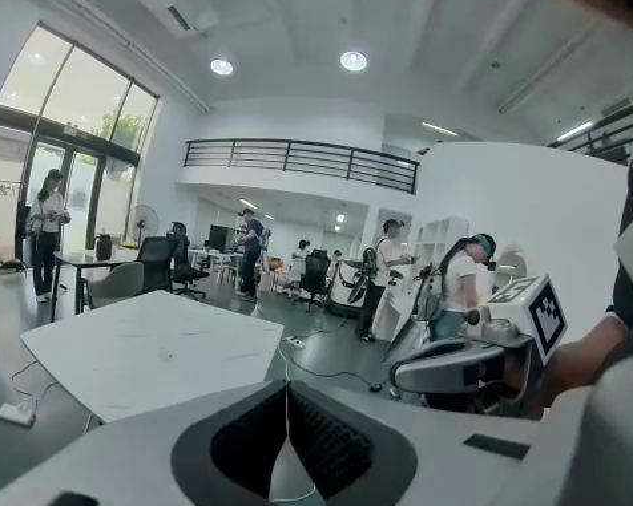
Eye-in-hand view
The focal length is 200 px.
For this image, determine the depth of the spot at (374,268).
About 2.87 m.
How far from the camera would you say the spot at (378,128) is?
About 4.72 m.
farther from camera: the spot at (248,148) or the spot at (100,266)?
The spot at (248,148).
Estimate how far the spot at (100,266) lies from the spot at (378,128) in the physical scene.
About 5.85 m.
